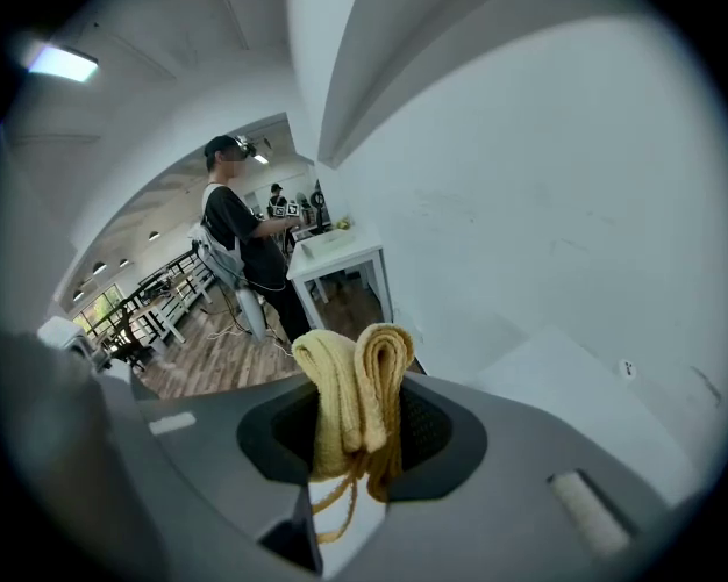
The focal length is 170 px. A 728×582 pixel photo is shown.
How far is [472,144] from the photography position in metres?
0.246

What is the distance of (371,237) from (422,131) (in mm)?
856

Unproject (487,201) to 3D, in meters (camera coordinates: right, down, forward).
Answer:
(0.241, -0.174, 0.277)

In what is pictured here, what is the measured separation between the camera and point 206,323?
2382mm

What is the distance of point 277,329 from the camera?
187.1cm

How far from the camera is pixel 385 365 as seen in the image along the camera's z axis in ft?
0.263

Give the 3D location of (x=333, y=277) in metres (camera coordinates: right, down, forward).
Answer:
(-0.448, -0.202, 2.520)

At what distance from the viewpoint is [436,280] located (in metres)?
0.574

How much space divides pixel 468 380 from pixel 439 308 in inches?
11.26

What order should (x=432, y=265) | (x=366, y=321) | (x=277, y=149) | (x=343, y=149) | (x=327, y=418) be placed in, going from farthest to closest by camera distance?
(x=277, y=149), (x=366, y=321), (x=343, y=149), (x=432, y=265), (x=327, y=418)

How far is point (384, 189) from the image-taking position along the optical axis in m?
0.723

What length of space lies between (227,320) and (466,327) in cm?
306.1

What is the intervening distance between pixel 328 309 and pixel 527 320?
1.854m

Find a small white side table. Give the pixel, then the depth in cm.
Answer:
(335, 256), 108.2 cm

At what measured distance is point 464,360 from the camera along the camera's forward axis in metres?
0.537

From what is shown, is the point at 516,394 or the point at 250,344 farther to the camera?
the point at 250,344

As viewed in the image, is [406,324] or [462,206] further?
[406,324]

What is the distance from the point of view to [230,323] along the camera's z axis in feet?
7.258
